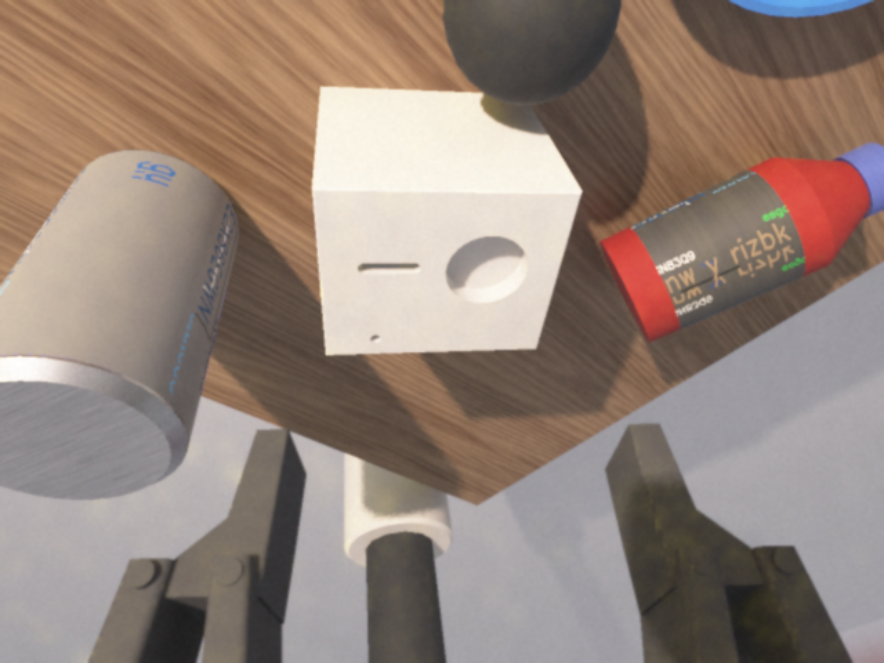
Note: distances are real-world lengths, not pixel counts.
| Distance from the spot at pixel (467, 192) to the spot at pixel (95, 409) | 12 centimetres |
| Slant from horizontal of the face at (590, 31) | 24° |
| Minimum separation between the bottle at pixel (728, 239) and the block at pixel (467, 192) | 5 centimetres |
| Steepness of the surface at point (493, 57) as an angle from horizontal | 37° |
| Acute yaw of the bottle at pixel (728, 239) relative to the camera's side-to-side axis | 29° |
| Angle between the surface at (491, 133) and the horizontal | 90° |
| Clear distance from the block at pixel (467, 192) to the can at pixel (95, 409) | 4 centimetres |
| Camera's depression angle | 45° |
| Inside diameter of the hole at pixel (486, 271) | 3 centimetres |
